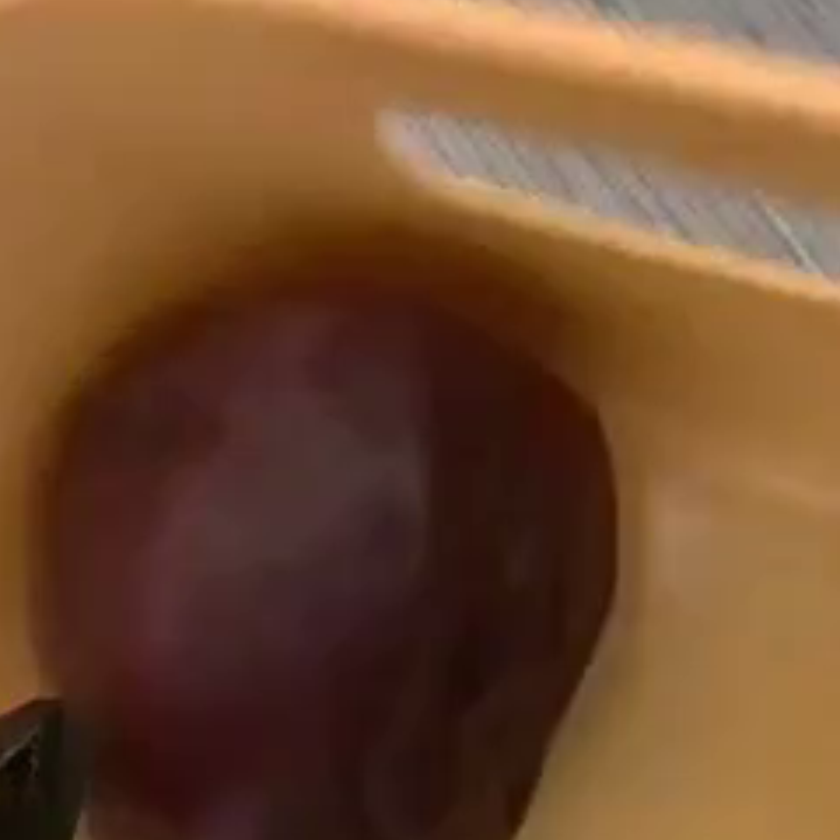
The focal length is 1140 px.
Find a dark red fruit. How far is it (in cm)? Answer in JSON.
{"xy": [323, 659], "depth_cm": 11.3}
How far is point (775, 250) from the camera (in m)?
0.143
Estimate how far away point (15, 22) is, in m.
0.097
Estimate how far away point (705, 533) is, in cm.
14.2
